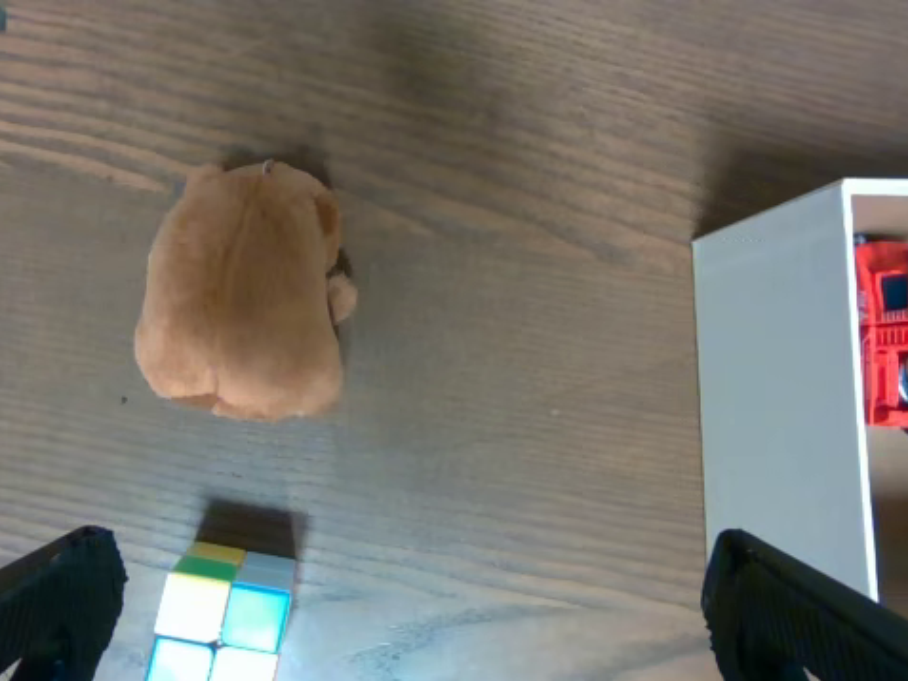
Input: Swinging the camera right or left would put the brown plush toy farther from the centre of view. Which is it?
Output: right
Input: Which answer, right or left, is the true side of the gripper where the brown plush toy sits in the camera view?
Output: left
